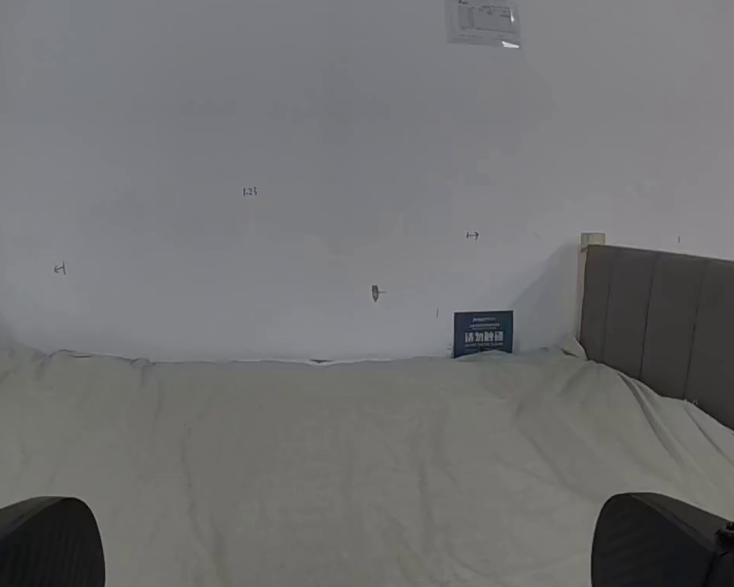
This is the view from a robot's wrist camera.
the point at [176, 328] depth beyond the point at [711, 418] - 62.4 cm
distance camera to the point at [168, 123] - 109.3 cm
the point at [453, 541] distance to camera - 44.1 cm
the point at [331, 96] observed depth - 110.5 cm
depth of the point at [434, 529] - 46.4 cm
